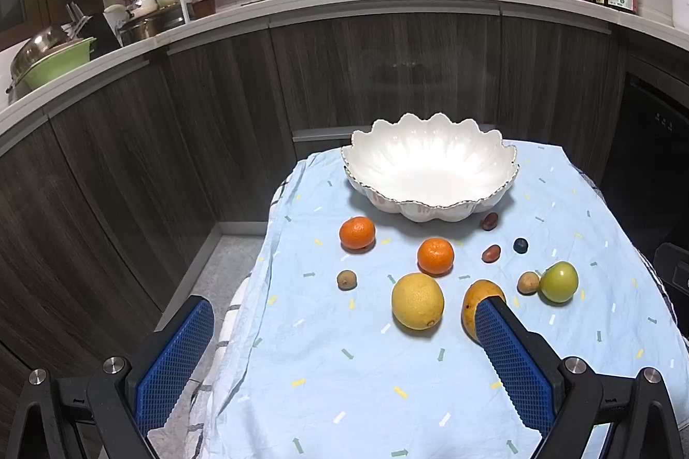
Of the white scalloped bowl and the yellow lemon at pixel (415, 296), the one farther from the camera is the white scalloped bowl.
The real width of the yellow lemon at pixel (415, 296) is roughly 5.3 centimetres.
